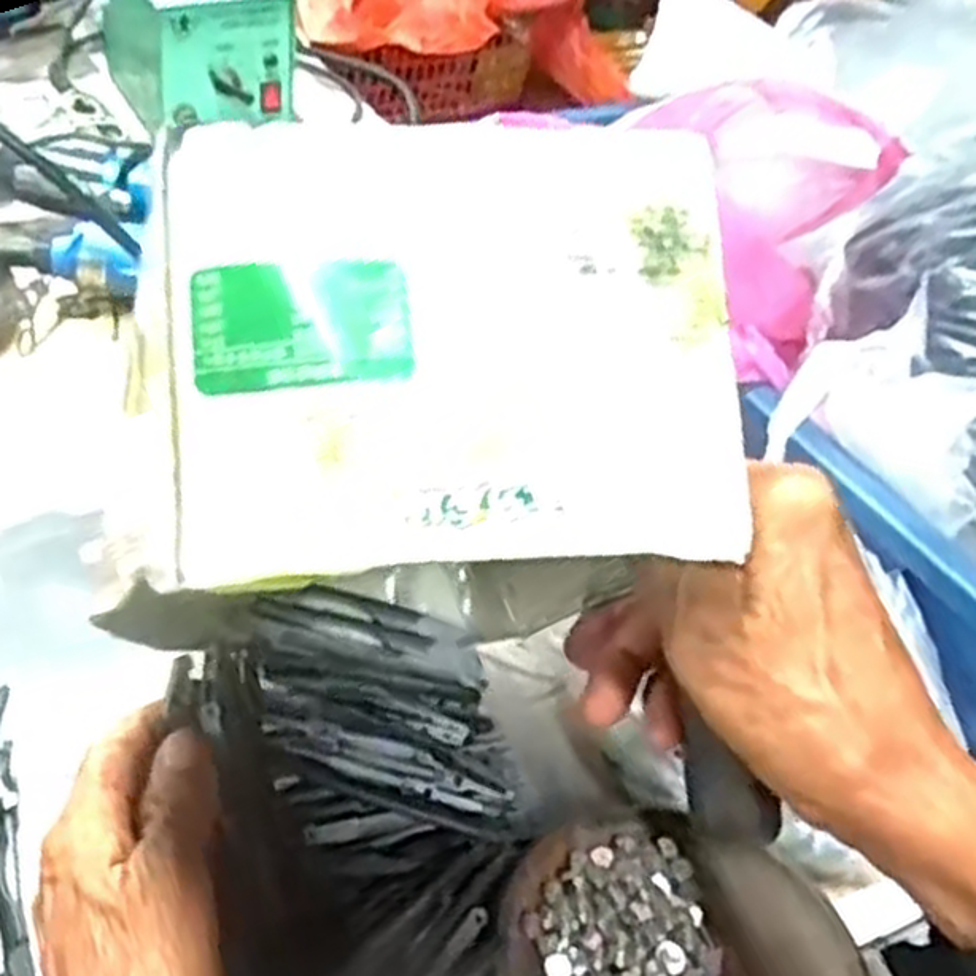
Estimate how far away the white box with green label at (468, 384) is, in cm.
25.1
